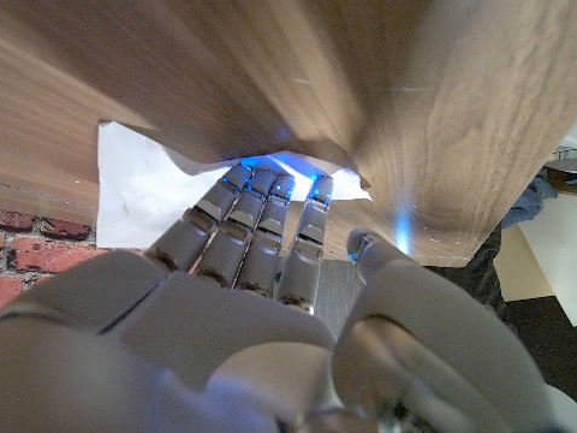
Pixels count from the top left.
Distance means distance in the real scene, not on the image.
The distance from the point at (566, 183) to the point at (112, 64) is 199cm.
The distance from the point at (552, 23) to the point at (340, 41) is 6cm.
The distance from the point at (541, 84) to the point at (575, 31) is 2cm.
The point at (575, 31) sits 8cm from the camera.
